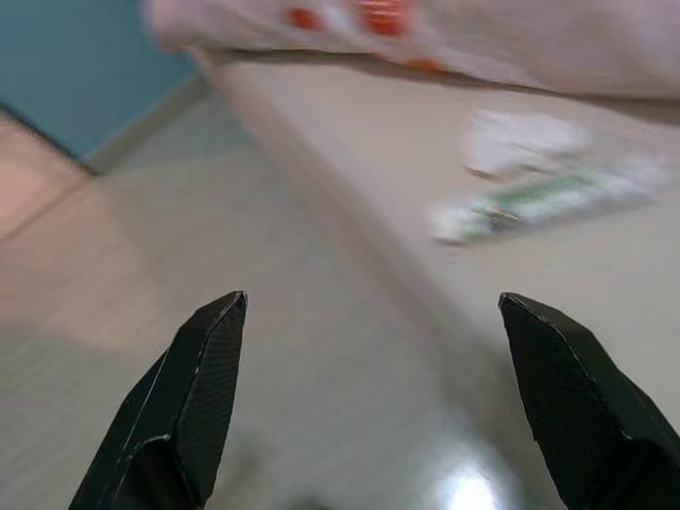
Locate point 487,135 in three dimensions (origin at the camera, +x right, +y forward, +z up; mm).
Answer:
(112, 324, 85)

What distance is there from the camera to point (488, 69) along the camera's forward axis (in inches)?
13.26

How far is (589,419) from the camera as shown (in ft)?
0.240

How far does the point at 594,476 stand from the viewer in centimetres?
7.2

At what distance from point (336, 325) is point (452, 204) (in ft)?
1.909

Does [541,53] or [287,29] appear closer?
[541,53]

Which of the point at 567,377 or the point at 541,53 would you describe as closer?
the point at 567,377

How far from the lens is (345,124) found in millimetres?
417

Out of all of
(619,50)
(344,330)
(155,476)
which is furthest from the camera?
(344,330)

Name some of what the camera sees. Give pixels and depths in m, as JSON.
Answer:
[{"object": "tube", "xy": [547, 204], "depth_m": 0.294}]

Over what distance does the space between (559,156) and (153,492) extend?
31.8cm

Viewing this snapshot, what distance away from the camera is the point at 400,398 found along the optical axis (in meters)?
0.794

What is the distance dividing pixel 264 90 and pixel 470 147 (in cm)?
27.5

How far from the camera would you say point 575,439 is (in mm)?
77

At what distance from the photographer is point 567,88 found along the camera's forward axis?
0.313 meters

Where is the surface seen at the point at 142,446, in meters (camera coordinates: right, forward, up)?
(-0.029, 0.063, -0.029)

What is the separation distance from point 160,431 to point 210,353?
2.0 cm

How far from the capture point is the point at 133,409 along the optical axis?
6.9cm
